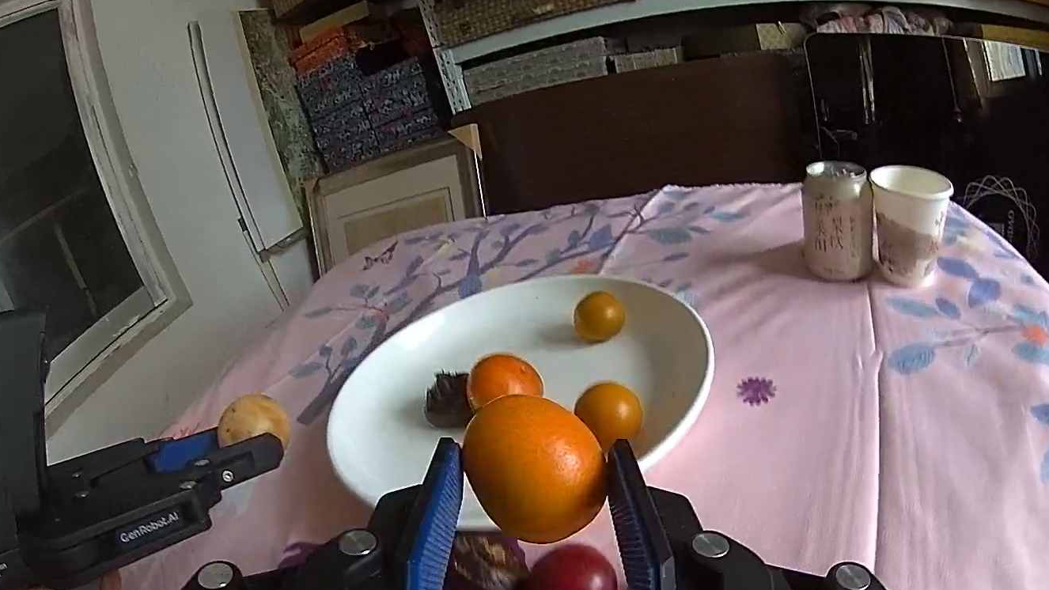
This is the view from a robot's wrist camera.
Seen from the camera, does reaching the orange located at (x=535, y=470) from its right put the hand between the paper cup and the orange located at (x=535, y=470)?
(1) no
(2) yes
2
To drag a selection box from the center of the paper cup to the center of the orange located at (x=535, y=470) in top-origin pixel coordinates, would the y displacement be positive or negative?
(1) positive
(2) negative
1
If I pad the canvas so the paper cup ends up centred, which side needs no padding, left or right?
(1) left
(2) right
1
If the paper cup and the orange located at (x=535, y=470) were slid sideways until both sat on one line of sight from the camera, which would be hidden behind the other, the paper cup or the orange located at (x=535, y=470)?
(1) the paper cup
(2) the orange
1
Would the camera flash's light be stronger by the time it reached the orange located at (x=535, y=470) than at the paper cup?
(1) yes
(2) no
1
